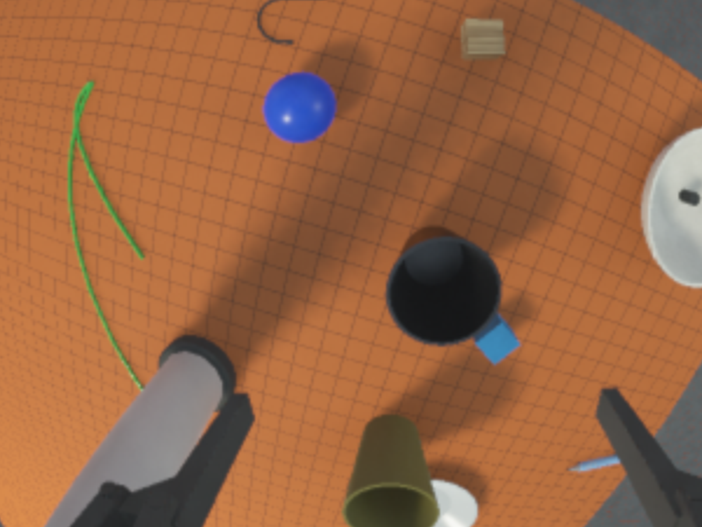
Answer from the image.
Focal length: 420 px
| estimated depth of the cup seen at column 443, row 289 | 0.362 m |
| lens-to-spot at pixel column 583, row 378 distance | 0.391 m |
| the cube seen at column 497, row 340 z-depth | 0.353 m |
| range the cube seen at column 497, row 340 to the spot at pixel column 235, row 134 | 0.299 m |
